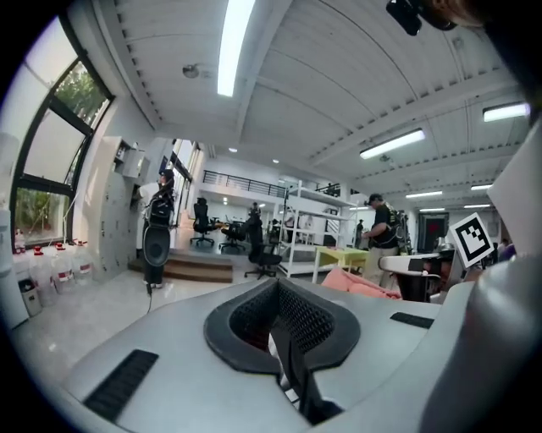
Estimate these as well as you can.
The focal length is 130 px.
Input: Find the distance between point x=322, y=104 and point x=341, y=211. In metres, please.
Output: 3.037 metres
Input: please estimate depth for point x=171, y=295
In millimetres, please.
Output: 1228 millimetres
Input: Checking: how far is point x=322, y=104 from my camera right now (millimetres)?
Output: 1503 millimetres
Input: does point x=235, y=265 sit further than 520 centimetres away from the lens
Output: no
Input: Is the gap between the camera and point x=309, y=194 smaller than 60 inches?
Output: no
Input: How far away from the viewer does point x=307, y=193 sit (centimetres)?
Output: 279.8 centimetres
